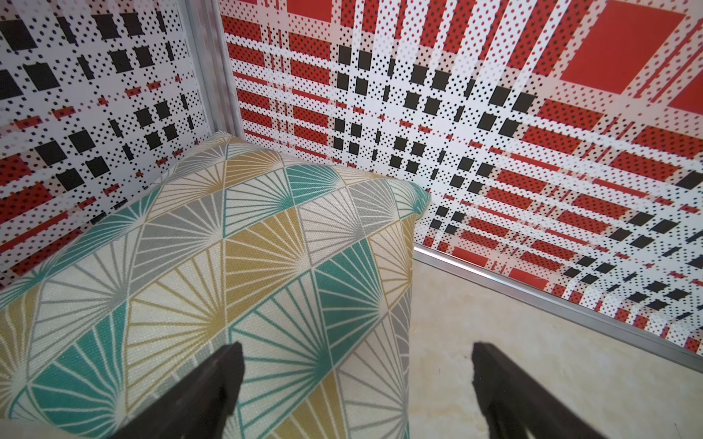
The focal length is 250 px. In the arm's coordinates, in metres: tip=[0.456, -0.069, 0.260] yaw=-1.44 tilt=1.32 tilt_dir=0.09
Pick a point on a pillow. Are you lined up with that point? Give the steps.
Pillow: at (227, 265)
Where the gripper would land, going straight down: (329, 422)
Offset right in the image ~ -0.093 m
Offset up in the image ~ 0.090 m
Image right, in the arm's axes = (cos(yaw), sin(yaw)) = (cos(-1.44), sin(-1.44)) = (0.130, -0.991)
Image up, in the arm's axes = (-sin(yaw), cos(yaw)) = (0.991, 0.130)
Move = offset right * image right + offset up * image up = -0.093 * (0.130, -0.991) + 0.090 * (0.991, 0.130) = (0.077, 0.104) m
Target = tip + move = (0.456, -0.069) + (0.077, 0.104) = (0.533, 0.035) m
Distance to move = sqrt(0.077**2 + 0.104**2) = 0.129 m
Lined up (within 0.02 m)? 0.129 >= 0.02, so no
